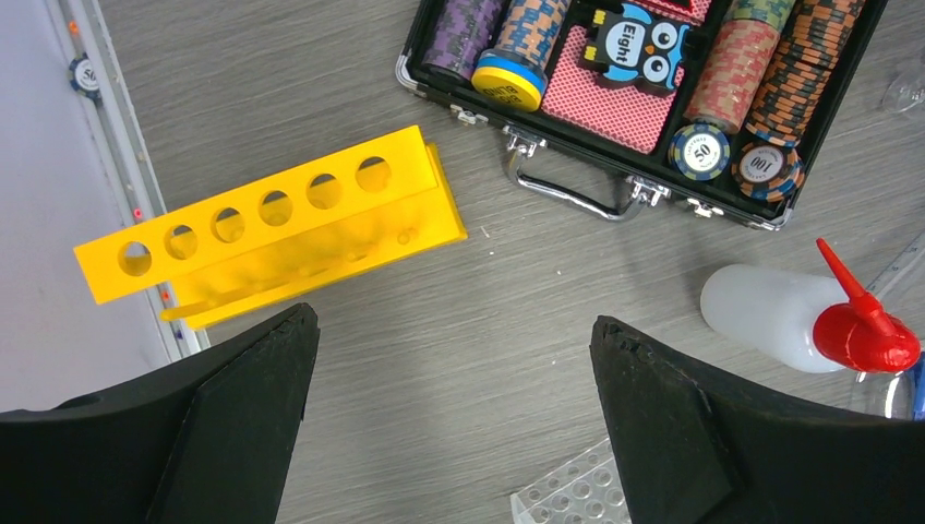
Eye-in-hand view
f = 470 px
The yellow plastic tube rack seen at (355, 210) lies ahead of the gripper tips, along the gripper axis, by 5.0 inches.
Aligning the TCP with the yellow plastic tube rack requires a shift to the left.
